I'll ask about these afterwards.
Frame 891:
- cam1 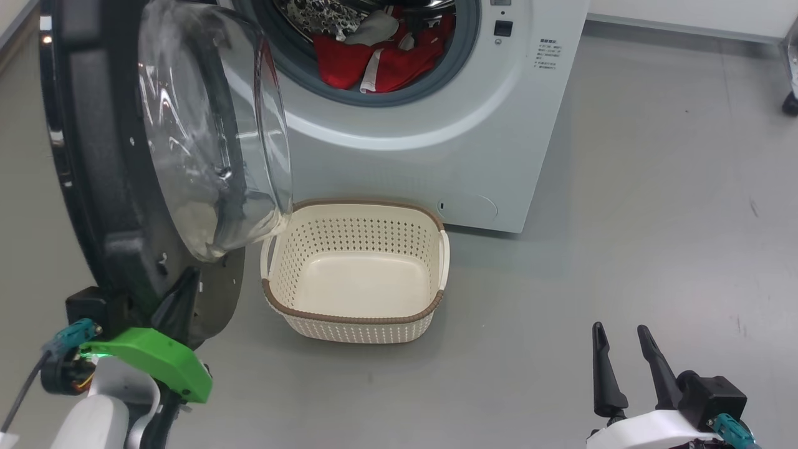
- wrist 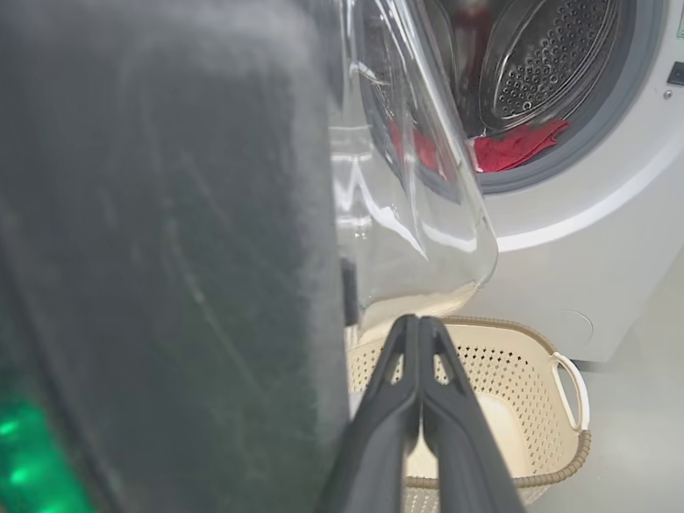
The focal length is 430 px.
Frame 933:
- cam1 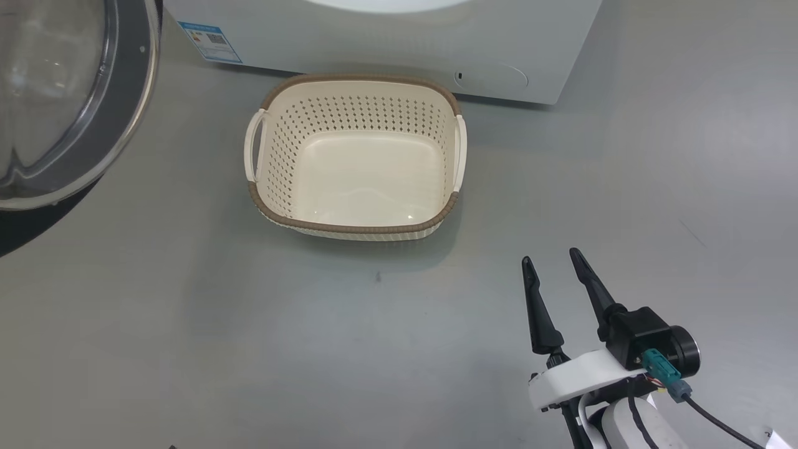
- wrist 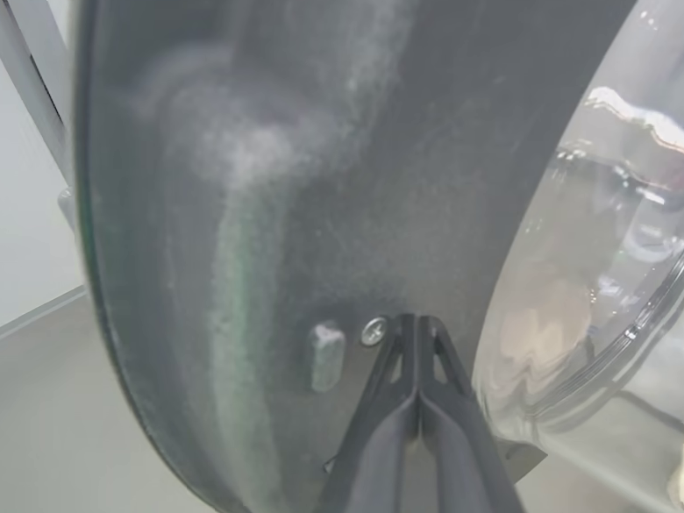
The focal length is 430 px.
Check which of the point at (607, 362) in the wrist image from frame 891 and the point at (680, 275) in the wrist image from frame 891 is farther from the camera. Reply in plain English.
The point at (680, 275) in the wrist image from frame 891, it's more distant.

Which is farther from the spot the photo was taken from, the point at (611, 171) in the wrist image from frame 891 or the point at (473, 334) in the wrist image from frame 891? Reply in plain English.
Probably the point at (473, 334) in the wrist image from frame 891.

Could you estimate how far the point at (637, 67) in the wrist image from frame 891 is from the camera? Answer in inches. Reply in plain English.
Approximately 13.6 in.

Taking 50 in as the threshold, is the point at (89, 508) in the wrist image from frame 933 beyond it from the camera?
No.

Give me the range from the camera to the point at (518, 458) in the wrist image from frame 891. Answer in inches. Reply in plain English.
Roughly 19.9 in.

